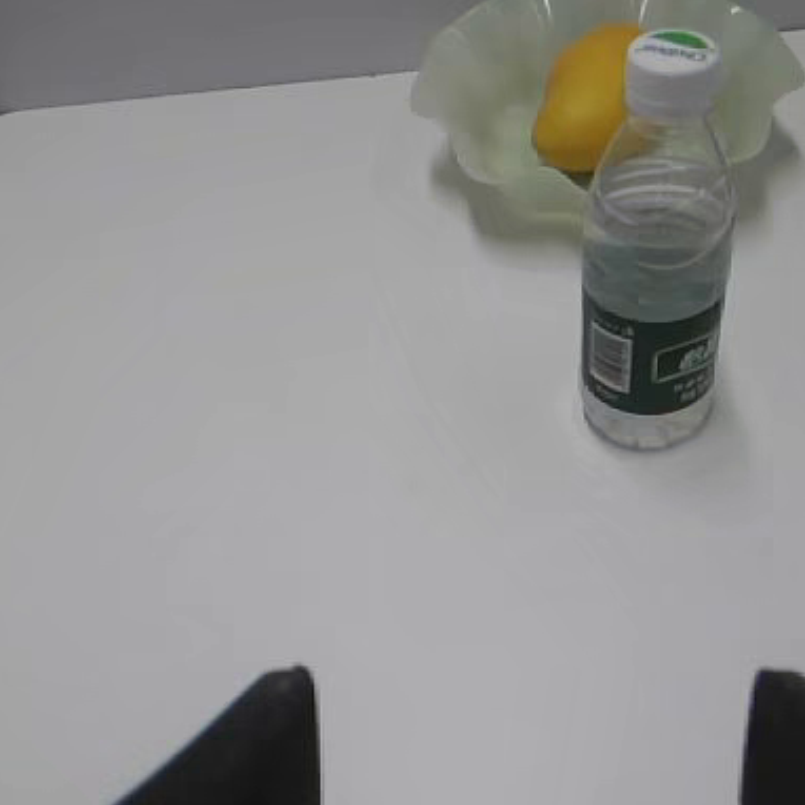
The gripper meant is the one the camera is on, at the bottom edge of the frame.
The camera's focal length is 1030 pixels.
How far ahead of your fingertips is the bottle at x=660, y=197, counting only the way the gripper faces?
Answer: approximately 27.8 cm
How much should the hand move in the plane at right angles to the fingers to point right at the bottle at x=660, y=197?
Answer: right 5.1 cm; up 3.4 cm
